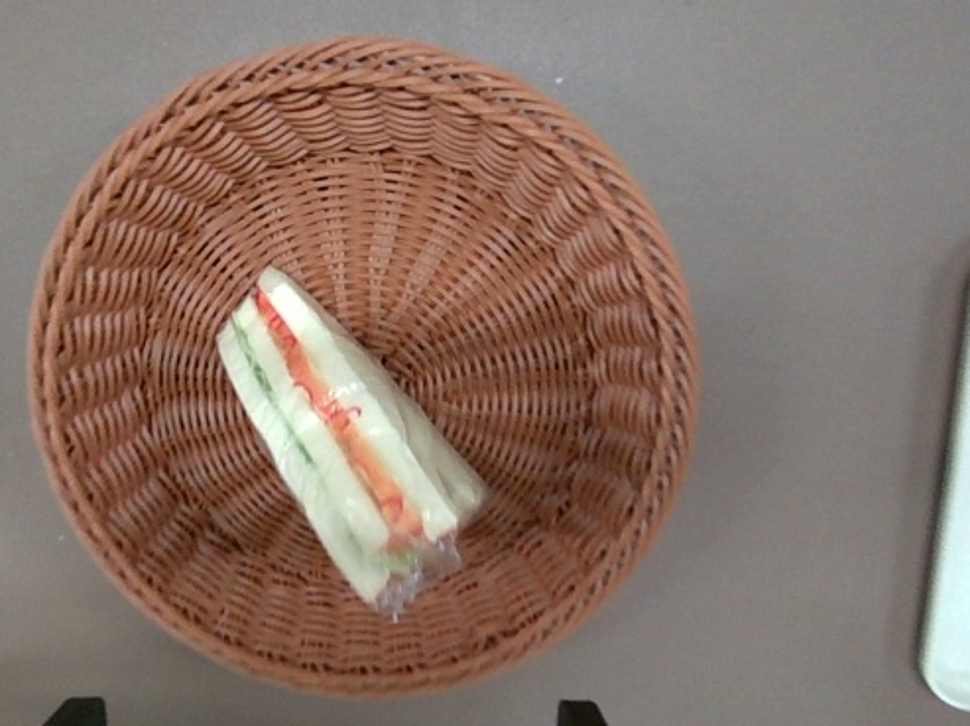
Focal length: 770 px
1. Taking the sandwich as the fixed target, in which direction, right or left, must the basket at (547, 280) travel within the frame?
A. right B. left
B
2. On the screen, to get to the sandwich, which vertical direction does the basket at (547, 280) need to take?
A. up B. down
B
3. Is the basket at (547, 280) too wide to fit between gripper fingers that open to 7 inches?
A. No B. Yes
B
